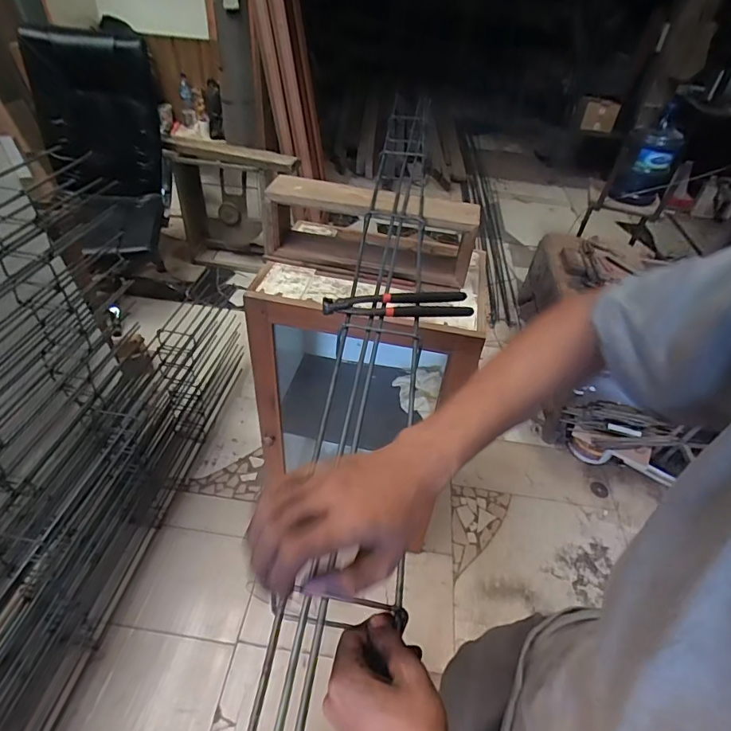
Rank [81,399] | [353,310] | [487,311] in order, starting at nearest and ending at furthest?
[353,310], [81,399], [487,311]

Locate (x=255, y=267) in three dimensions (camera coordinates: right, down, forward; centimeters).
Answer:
(-67.3, -59.5, 282.1)

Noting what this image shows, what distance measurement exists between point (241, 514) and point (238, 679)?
48.6 centimetres

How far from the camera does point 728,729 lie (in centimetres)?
22.9

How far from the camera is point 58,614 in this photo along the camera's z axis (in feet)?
3.974

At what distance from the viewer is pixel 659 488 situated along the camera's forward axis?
1778mm

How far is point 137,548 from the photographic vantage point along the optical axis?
145.6 cm

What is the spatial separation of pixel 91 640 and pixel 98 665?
2.55 inches

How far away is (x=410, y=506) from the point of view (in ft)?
1.026

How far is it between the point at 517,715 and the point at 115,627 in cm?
126.3

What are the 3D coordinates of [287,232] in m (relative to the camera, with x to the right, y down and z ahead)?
(-0.185, -0.312, 1.089)

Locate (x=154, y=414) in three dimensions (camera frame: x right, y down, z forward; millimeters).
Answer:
(-827, 191, 1809)

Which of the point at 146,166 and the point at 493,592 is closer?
the point at 493,592

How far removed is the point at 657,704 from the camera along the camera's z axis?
0.263 meters

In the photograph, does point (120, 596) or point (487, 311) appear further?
point (487, 311)

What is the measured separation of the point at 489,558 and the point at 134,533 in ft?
3.753

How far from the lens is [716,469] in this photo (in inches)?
10.54

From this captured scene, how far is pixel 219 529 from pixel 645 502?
1.531 m

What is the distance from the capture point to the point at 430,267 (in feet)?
3.305

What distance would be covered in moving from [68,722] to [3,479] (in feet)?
2.106

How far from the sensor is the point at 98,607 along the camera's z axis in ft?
4.237

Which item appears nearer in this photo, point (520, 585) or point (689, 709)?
point (689, 709)

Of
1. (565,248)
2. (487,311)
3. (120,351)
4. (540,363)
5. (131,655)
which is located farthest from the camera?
(487,311)
